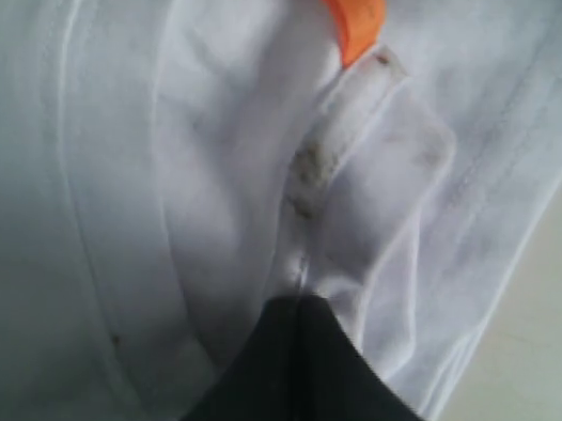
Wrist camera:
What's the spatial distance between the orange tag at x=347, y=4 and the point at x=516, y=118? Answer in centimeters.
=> Measured point to point, the orange tag at x=347, y=4 and the point at x=516, y=118 are 5.3 cm apart.
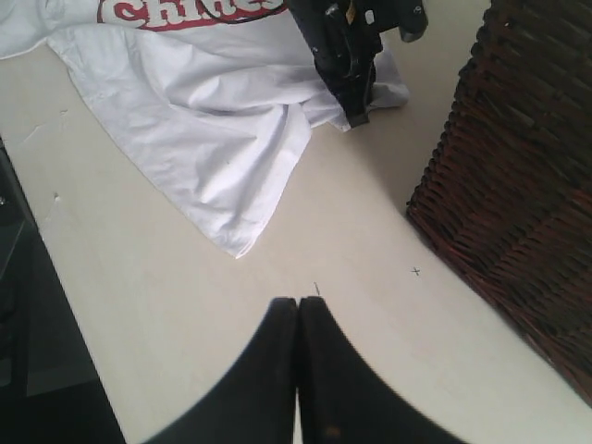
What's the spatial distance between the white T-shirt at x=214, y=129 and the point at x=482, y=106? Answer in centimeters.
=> Measured point to point, the white T-shirt at x=214, y=129 and the point at x=482, y=106 are 31.5 cm apart.
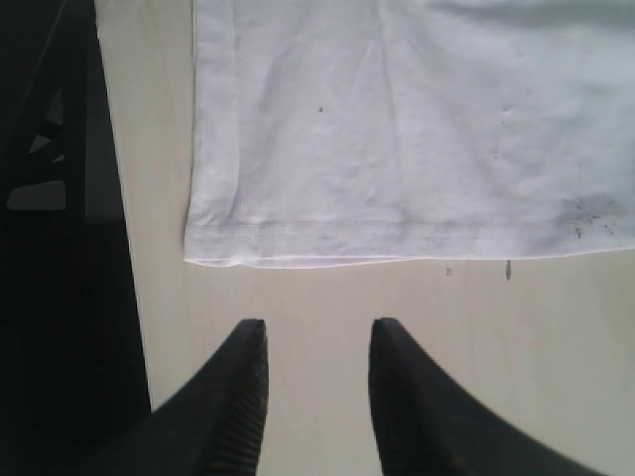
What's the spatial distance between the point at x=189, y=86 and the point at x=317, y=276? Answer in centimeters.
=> Measured point to point, the point at x=189, y=86 and the point at x=317, y=276 are 14.6 cm apart.
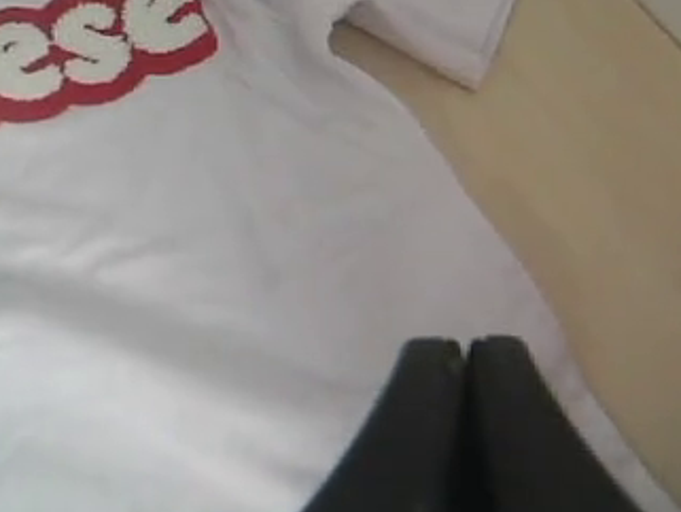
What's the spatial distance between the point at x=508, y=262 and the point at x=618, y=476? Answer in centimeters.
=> Measured point to point, the point at x=508, y=262 and the point at x=618, y=476 are 10.7 cm apart.
